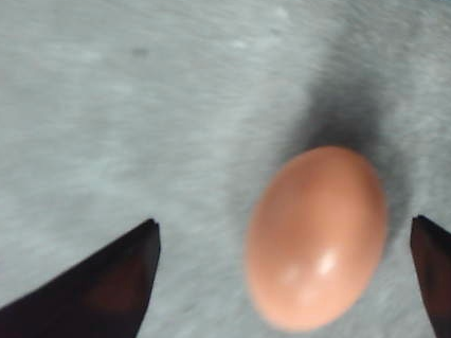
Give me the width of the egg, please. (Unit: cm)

Somewhere near 4.3 cm.

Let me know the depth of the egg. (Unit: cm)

That's 14.1 cm.

